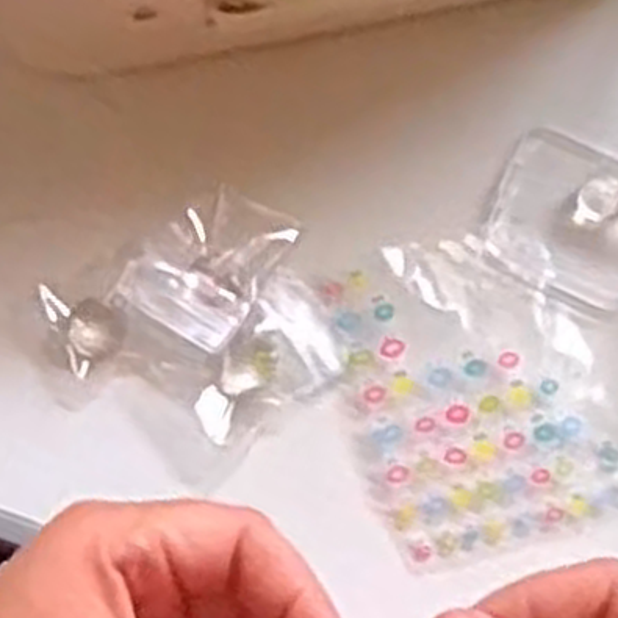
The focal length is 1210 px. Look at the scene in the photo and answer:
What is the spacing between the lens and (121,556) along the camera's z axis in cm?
27.4

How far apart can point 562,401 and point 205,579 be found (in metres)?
0.151

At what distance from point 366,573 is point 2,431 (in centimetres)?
11.9

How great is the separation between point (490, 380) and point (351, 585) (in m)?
0.076

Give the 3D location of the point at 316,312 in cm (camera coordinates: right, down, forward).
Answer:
(0.2, 0.1, 38.7)

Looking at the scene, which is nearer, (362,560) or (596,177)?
(362,560)

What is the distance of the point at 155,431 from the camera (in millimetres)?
374

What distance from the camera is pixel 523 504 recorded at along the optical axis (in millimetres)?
376

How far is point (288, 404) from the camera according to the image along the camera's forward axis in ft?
1.243

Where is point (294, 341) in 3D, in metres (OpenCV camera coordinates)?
(-0.005, 0.010, 0.383)

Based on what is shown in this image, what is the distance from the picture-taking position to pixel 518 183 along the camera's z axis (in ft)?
1.349

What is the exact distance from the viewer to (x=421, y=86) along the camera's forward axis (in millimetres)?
425

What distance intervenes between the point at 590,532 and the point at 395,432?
0.065 meters

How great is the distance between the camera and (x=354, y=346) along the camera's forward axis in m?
0.385

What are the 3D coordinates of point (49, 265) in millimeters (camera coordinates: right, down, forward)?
(-84, -14, 386)

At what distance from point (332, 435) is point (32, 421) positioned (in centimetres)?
9.3

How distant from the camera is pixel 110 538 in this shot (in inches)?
10.86

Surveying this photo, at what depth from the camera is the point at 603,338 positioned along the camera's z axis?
1.295 ft

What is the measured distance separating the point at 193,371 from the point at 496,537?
105 mm
